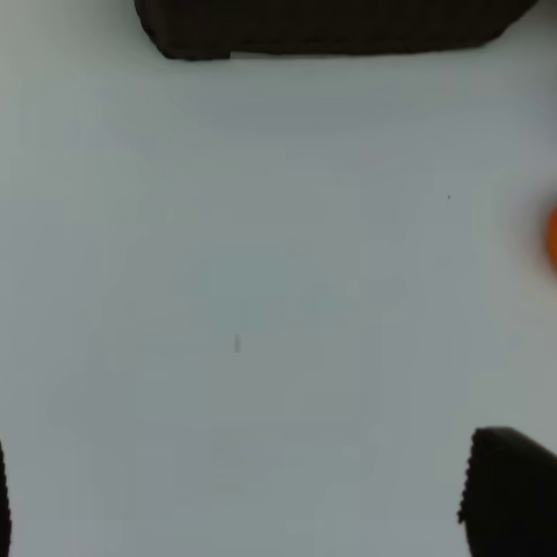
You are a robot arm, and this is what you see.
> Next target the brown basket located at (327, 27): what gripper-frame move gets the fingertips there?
6.8 cm to the right, then 4.9 cm up, then 36.8 cm forward
